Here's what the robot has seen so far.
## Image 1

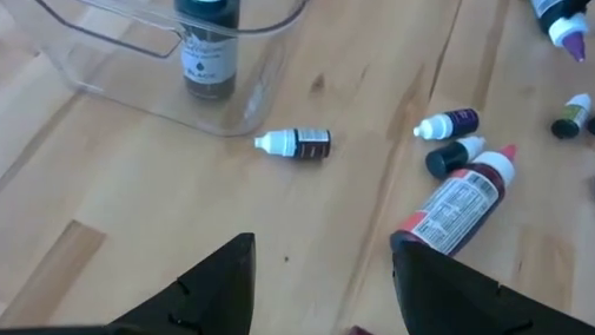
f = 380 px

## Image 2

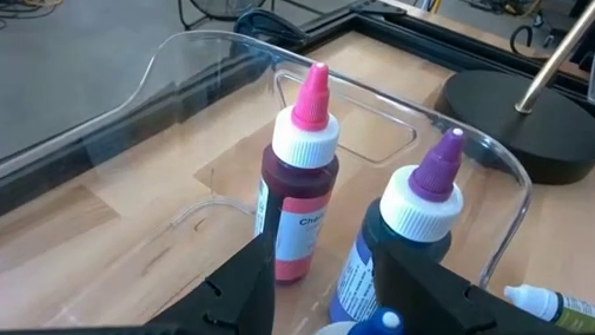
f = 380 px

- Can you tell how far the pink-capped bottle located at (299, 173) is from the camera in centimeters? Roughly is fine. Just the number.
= 16
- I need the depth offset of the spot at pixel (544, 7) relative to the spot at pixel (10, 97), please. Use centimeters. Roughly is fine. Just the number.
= 137
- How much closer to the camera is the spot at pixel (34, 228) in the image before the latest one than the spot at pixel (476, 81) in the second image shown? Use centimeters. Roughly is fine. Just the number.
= 18
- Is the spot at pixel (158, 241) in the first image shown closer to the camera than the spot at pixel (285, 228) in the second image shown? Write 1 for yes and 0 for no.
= 0
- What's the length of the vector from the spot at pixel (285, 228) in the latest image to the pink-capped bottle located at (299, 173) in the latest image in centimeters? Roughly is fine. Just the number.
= 3
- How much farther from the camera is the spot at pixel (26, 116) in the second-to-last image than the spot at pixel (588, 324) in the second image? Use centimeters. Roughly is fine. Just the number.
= 4
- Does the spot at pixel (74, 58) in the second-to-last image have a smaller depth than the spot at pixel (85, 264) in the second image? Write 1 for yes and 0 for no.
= 0
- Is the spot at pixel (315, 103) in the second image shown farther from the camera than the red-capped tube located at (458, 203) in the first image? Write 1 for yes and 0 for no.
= 0
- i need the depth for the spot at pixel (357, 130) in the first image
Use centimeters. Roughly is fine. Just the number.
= 28
